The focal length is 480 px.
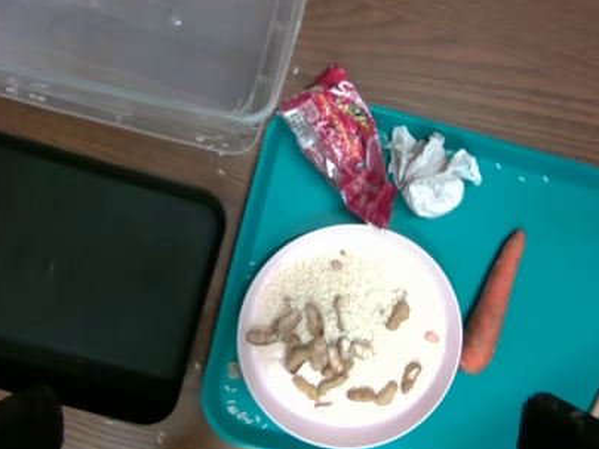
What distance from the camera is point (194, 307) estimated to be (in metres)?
0.399

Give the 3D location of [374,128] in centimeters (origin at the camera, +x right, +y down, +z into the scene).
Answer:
(6.0, -7.8, 39.4)

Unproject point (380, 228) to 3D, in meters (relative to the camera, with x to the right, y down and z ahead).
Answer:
(0.065, 0.004, 0.390)

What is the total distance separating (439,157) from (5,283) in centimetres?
37.1

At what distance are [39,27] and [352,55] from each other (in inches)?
10.26

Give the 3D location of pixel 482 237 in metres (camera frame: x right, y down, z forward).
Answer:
(0.160, 0.012, 0.424)

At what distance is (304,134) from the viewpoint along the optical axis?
38.8 cm

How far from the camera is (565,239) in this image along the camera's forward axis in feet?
1.415

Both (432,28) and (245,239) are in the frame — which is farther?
(432,28)

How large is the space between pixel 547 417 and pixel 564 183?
0.402 metres

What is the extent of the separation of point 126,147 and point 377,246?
0.224 m

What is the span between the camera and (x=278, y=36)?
0.411 metres

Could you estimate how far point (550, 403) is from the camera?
86mm

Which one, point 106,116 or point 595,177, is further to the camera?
point 595,177

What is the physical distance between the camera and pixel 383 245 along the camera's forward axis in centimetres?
40.1

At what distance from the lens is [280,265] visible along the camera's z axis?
395mm

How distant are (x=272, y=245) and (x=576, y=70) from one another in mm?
315

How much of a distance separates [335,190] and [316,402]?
0.180 metres

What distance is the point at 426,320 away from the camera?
409 mm

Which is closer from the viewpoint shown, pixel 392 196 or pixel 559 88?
pixel 392 196

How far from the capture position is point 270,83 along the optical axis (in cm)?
31.6
